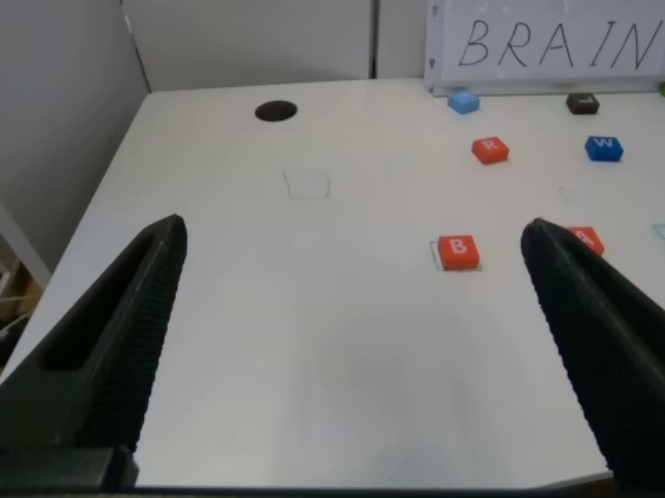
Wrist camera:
**Question:** If you measured from the camera, would pixel <324, 350> or pixel <53, 255> be closer?
a: pixel <324, 350>
b: pixel <53, 255>
**Answer:** a

**Question:** Please report how much more distance separates the camera from pixel <446, 72> than from pixel <205, 251>.
a: 18.9 centimeters
b: 28.9 centimeters
**Answer:** a

**Question:** what depth is pixel <442, 94> at
a: 39.0 centimeters
b: 62.5 centimeters
**Answer:** b

